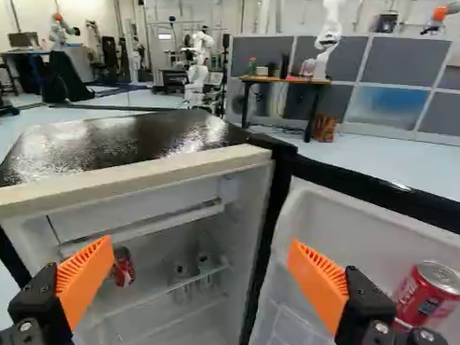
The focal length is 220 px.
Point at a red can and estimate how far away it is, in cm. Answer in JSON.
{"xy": [434, 287], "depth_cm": 24.7}
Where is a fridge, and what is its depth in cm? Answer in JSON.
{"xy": [205, 199], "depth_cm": 50.4}
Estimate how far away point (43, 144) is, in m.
0.42
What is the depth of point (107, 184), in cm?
29.8
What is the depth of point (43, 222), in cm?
35.9
